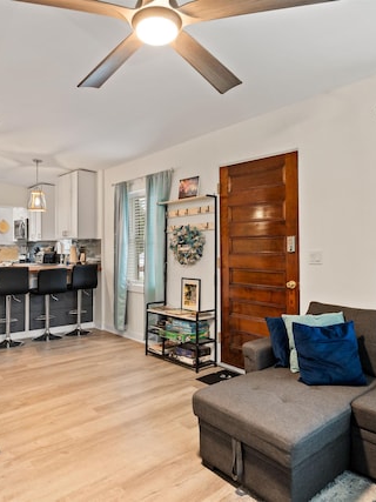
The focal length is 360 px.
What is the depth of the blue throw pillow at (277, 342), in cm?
261.1
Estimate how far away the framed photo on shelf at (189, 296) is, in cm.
421.1
